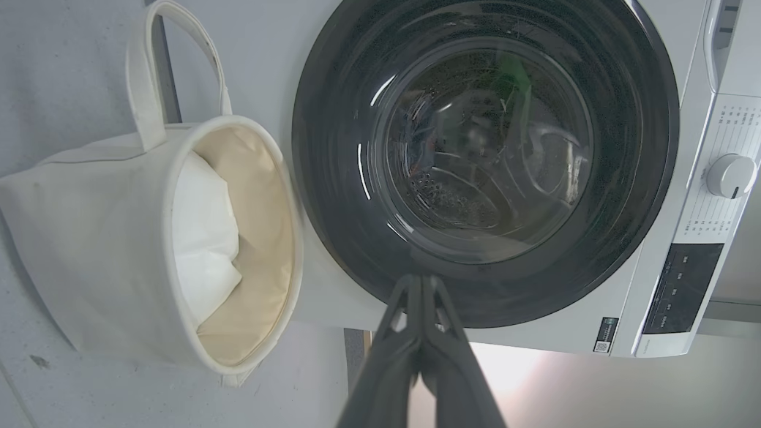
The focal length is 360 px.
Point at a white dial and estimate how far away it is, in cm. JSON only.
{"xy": [729, 175], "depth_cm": 44.0}
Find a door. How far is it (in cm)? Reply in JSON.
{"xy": [483, 152], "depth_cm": 50.8}
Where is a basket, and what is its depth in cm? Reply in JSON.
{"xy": [96, 240], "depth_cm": 31.9}
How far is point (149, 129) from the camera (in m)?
0.311
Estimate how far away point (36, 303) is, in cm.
39.4
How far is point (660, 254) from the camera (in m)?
0.499
